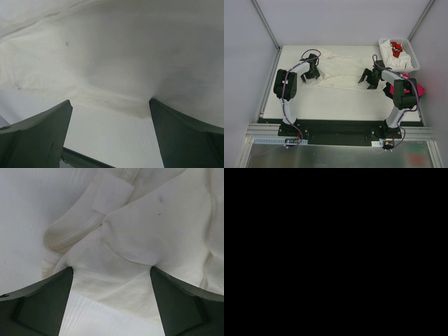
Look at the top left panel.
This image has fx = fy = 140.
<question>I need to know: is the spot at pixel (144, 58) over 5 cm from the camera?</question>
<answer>yes</answer>
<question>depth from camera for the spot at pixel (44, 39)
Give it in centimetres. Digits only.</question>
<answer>16.6</answer>
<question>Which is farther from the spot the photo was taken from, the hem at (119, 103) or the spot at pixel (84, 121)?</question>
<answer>spot at pixel (84, 121)</answer>
